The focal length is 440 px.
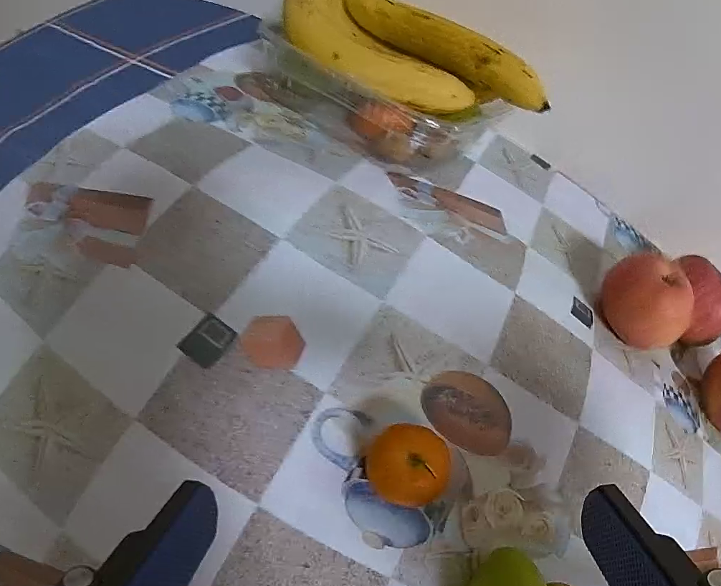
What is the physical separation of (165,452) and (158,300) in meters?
0.077

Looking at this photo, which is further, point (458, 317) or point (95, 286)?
point (458, 317)

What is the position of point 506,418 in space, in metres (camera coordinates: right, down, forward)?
(0.079, 0.067, 0.222)

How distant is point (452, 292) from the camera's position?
0.259 m

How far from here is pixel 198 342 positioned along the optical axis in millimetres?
203

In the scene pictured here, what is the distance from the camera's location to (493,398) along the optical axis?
8.93 inches

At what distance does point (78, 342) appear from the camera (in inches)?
7.27

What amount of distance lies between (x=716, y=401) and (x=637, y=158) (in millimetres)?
232

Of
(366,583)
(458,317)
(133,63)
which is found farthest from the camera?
(133,63)

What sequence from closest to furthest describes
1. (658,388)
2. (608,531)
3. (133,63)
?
(608,531) < (658,388) < (133,63)

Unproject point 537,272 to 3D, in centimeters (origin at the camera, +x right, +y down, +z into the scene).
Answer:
(12.6, -1.7, 29.8)

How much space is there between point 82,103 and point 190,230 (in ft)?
0.597

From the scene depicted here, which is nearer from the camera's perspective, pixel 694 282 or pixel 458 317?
pixel 458 317

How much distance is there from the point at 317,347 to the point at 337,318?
0.067ft

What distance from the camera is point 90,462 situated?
0.158 meters

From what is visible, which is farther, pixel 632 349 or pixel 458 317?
pixel 632 349

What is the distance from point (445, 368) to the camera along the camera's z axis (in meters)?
0.230

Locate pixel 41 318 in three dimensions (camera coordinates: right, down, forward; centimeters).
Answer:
(-16.6, 0.6, 18.4)

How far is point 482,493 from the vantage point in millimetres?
197

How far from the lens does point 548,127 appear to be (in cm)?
37.2

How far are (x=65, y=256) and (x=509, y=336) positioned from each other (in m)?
0.263

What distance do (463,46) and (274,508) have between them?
0.311 metres

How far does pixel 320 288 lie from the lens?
0.779 ft
